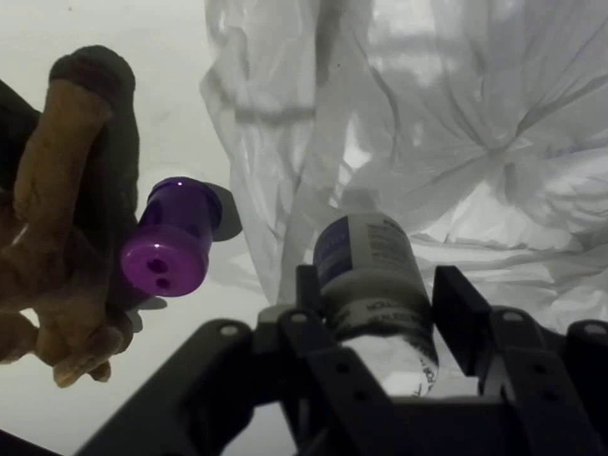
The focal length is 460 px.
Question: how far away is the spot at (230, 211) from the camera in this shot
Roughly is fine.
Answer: 29 cm

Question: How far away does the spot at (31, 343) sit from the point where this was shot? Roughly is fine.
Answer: 30 cm

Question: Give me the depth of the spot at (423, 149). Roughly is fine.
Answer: 23 cm

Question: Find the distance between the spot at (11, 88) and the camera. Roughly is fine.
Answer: 24 cm

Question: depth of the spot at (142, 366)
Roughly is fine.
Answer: 42 cm

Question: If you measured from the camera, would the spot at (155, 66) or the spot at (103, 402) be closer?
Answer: The spot at (155, 66)

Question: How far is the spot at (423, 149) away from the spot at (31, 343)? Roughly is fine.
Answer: 27 cm

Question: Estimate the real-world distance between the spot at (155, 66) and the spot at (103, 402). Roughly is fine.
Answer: 37 cm

